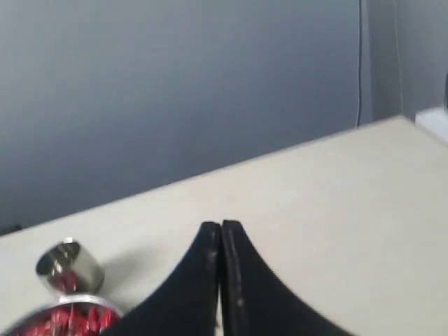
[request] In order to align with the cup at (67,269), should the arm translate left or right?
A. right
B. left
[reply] B
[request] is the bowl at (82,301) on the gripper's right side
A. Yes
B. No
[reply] B
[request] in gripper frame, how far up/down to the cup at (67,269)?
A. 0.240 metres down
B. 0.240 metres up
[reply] A
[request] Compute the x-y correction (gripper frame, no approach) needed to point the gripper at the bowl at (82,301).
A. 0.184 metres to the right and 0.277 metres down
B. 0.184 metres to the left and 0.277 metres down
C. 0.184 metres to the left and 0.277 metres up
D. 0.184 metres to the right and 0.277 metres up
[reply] B
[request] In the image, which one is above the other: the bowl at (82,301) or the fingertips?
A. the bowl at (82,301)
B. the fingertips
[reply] B
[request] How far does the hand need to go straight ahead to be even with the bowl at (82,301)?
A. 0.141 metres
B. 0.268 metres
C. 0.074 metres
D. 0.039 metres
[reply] B
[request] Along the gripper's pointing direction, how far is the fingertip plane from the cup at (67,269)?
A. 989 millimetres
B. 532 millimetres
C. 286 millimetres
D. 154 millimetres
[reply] C
